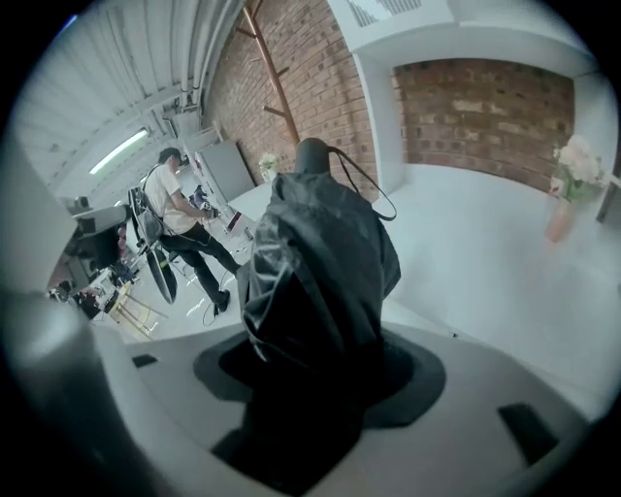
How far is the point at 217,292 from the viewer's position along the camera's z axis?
4.080 feet

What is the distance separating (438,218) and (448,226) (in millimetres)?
41

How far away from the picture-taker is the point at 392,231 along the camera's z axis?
1.148ft

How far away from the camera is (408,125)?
463 mm

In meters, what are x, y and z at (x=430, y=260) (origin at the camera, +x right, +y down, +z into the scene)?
(0.233, 0.029, 0.251)

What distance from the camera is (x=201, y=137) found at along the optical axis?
1.688 metres

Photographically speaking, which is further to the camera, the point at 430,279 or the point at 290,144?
the point at 290,144

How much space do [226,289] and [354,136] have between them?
177.8 cm

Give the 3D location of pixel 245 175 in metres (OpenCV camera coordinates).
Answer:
(-1.014, -1.030, 1.878)

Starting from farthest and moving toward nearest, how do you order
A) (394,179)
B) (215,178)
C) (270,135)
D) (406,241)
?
(215,178)
(270,135)
(394,179)
(406,241)

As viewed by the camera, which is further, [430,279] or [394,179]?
[394,179]

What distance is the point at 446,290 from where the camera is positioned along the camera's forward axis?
19.5cm

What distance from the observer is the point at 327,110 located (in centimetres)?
66.8

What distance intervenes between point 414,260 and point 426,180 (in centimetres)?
45.3

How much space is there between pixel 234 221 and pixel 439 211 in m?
1.795

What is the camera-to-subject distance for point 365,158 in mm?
733

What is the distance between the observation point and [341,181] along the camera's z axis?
3.148 ft

